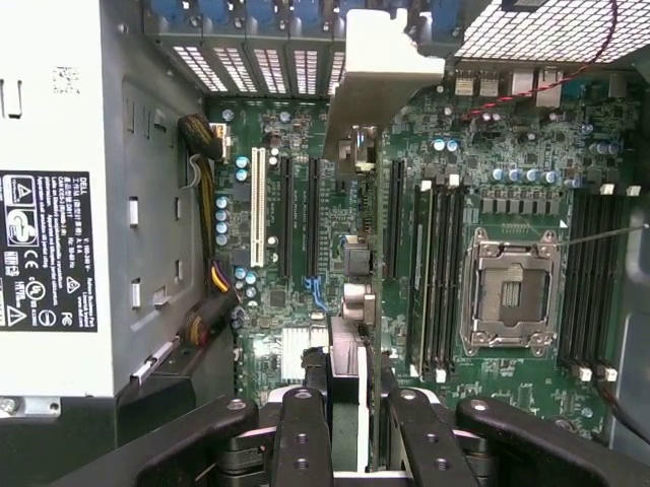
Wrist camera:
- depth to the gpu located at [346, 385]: 119 mm
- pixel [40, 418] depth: 165 mm
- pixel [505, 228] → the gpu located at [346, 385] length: 238 mm
